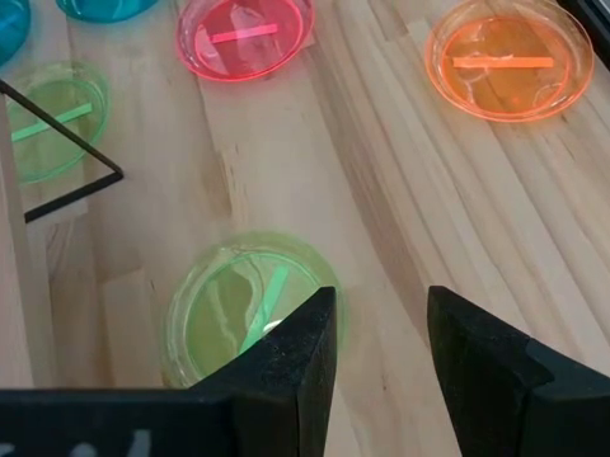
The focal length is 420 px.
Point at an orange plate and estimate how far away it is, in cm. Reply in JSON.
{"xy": [510, 52], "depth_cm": 41.8}
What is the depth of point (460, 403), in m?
0.084
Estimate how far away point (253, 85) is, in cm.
43.8
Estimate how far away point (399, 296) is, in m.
0.346
